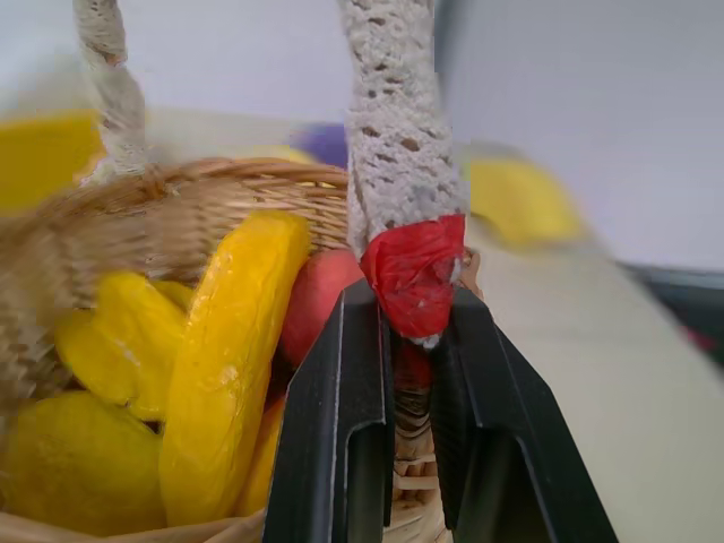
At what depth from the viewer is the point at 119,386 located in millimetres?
178

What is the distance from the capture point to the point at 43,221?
18.7 centimetres

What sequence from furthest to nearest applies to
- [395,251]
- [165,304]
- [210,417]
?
[165,304]
[210,417]
[395,251]

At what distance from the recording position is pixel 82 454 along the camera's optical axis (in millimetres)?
156

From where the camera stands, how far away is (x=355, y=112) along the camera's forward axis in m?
0.07

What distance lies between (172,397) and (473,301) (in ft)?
0.37

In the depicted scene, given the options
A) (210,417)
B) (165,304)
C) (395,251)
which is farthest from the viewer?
(165,304)

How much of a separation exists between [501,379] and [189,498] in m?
0.13

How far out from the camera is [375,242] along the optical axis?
0.07 meters

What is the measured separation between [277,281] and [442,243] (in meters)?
0.11

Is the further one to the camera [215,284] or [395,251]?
[215,284]

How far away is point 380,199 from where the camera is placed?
67mm

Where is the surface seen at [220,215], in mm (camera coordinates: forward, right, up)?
(243, -74, 30)

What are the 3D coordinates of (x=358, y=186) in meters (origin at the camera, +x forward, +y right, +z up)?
(0.070, 0.000, 0.013)

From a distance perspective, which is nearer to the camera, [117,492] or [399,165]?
[399,165]

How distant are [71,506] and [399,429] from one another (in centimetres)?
14.4

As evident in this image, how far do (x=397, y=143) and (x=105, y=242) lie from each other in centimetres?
19.5

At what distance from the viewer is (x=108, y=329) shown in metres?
0.19

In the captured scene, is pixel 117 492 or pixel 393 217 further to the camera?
pixel 117 492

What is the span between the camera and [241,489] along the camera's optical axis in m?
0.14

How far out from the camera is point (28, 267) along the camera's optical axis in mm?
186

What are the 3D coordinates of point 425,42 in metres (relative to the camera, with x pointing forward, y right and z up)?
(0.072, 0.011, 0.037)
